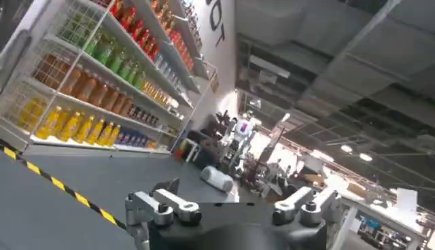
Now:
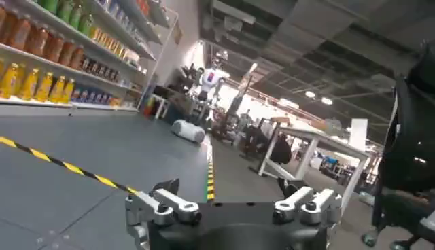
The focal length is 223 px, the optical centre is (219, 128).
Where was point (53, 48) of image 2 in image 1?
[109, 99]
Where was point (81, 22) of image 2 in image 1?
[135, 78]
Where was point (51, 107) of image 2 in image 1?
[97, 149]
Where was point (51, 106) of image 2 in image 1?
[98, 148]
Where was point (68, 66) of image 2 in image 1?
[117, 114]
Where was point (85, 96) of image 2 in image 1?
[126, 140]
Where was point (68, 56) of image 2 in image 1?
[119, 105]
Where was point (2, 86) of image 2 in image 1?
[64, 131]
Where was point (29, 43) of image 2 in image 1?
[92, 95]
